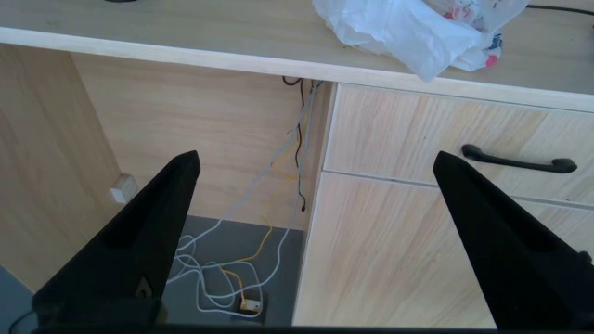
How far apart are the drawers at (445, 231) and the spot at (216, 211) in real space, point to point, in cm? 95.7
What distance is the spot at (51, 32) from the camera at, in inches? 11.8
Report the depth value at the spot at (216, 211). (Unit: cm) 121.3
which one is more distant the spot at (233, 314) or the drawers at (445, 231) spot at (233, 314)
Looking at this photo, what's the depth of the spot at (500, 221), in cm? 9.1
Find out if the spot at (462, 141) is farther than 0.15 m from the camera yes
